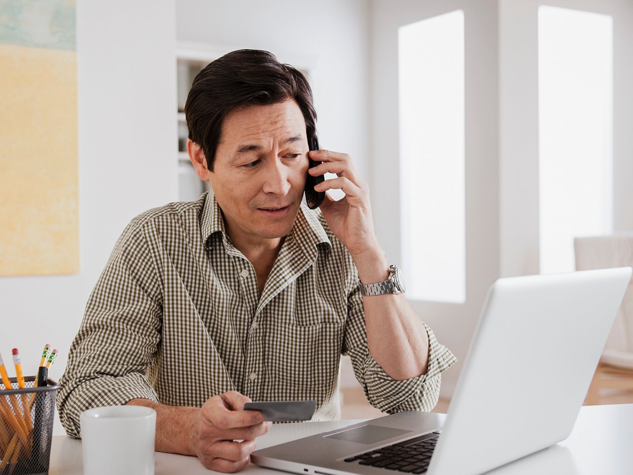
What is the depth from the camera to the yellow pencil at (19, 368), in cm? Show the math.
Edge pixels: (14, 347), (22, 388)
True size across the view: about 5.3 cm
Size in pixels = sqrt((22 - 14)^2 + (388 - 347)^2) = 42 px
Focal length: about 690 px
Distance from the camera = focal length * true size / size in pixels = 690 * 5.3 / 42 = 87.1 cm
